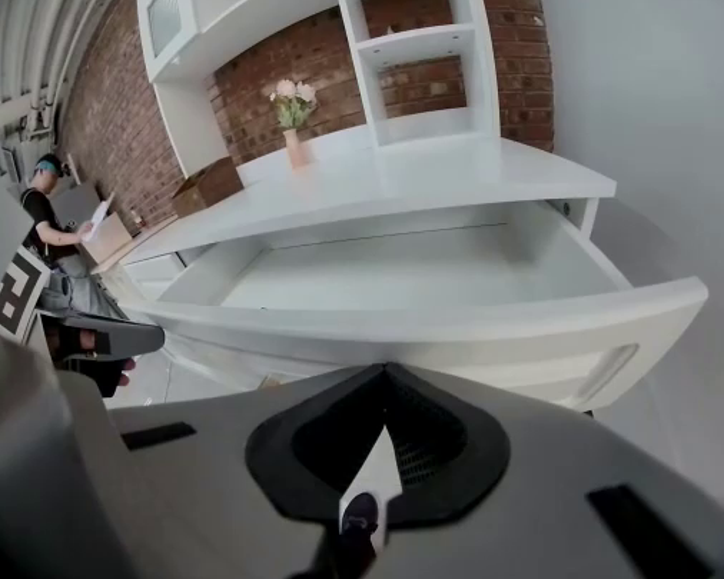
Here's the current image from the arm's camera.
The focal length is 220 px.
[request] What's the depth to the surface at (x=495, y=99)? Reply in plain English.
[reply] Maybe 29.6 centimetres.
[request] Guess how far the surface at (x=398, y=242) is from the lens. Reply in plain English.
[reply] Roughly 35.4 centimetres from the viewpoint.
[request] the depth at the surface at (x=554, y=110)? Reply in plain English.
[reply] Around 41.0 centimetres.
